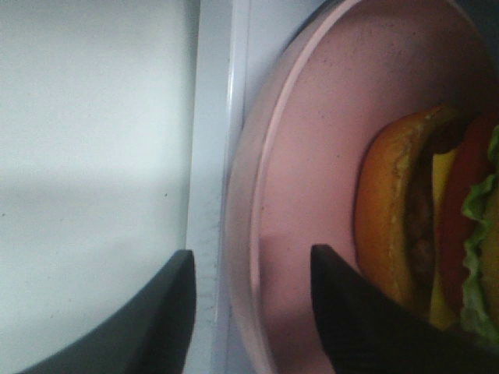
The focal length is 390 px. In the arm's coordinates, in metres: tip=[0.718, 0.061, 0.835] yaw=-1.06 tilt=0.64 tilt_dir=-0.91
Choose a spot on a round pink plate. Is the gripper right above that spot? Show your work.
Round pink plate: pixel (313, 157)
Going straight down, the gripper lands at: (247, 271)
Error right in the image ≈ 0.067 m
Error up in the image ≈ 0.020 m
Image right, in the arm's axes = (cos(yaw), sin(yaw)) = (cos(-1.06), sin(-1.06)) = (0.489, -0.872)
Image up, in the arm's axes = (-sin(yaw), cos(yaw)) = (0.872, 0.489)
Move = error right * image right + error up * image up = 0.067 * (0.489, -0.872) + 0.020 * (0.872, 0.489) = (0.050, -0.049) m
New position = tip + move = (0.718, 0.061) + (0.050, -0.049) = (0.768, 0.012) m
Distance to move = sqrt(0.050^2 + (-0.049)^2) = 0.070 m
Lined up (within 0.02 m)? 0.070 >= 0.02, so no
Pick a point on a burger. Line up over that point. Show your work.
Burger: pixel (406, 225)
Going straight down, the gripper lands at: (247, 271)
Error right in the image ≈ 0.093 m
Error up in the image ≈ -0.008 m (measured in the arm's xy plane; from this camera angle, the point appears above the landing spot)
Image right, in the arm's axes = (cos(yaw), sin(yaw)) = (cos(-1.06), sin(-1.06)) = (0.489, -0.872)
Image up, in the arm's axes = (-sin(yaw), cos(yaw)) = (0.872, 0.489)
Move = error right * image right + error up * image up = 0.093 * (0.489, -0.872) + (-0.008) * (0.872, 0.489) = (0.039, -0.085) m
New position = tip + move = (0.718, 0.061) + (0.039, -0.085) = (0.757, -0.024) m
Distance to move = sqrt(0.039^2 + (-0.085)^2) = 0.094 m
Lined up to begin with (within 0.02 m)? 0.094 >= 0.02, so no
